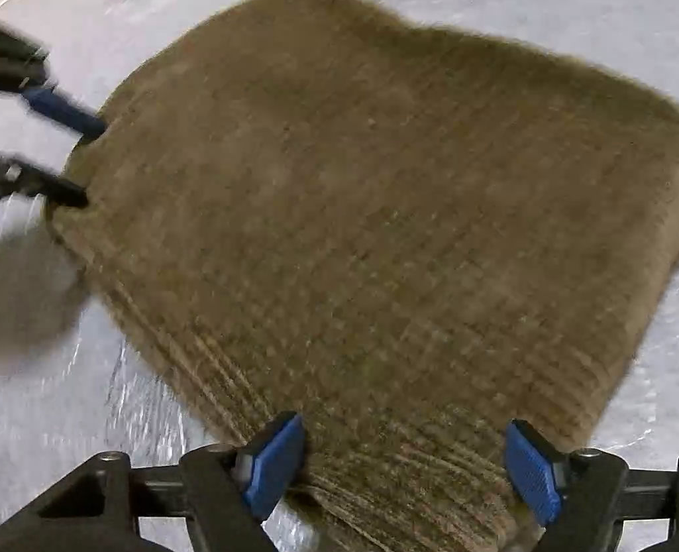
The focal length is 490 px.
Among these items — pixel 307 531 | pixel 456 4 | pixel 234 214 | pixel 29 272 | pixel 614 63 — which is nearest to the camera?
pixel 307 531

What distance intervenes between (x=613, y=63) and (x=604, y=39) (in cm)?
4.4

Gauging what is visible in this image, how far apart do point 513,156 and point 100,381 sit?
0.226 meters

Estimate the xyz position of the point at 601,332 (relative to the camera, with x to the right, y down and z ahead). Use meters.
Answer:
(0.096, 0.020, 0.163)

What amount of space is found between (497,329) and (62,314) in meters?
0.230

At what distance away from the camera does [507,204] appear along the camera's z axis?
0.201 meters

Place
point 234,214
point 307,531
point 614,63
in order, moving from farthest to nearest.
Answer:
point 614,63
point 234,214
point 307,531

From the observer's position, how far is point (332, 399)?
16.9 centimetres

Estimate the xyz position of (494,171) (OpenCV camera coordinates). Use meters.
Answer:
(0.068, -0.048, 0.211)

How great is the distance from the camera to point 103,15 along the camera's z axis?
0.516 metres

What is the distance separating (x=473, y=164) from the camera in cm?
21.6

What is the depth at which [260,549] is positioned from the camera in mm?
62

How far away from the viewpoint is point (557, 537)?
5.9 cm

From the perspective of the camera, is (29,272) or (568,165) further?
(29,272)

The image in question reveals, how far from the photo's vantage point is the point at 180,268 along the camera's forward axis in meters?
0.215

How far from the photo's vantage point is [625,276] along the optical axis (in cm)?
17.2

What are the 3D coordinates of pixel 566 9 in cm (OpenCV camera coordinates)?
(20.6, -26.2, 38.9)

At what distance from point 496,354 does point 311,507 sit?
0.275ft

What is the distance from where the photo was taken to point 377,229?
206 mm

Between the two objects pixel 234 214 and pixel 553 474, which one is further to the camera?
pixel 234 214

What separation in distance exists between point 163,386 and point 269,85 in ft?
0.567

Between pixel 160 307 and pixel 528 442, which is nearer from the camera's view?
pixel 528 442

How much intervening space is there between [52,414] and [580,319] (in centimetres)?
25.0
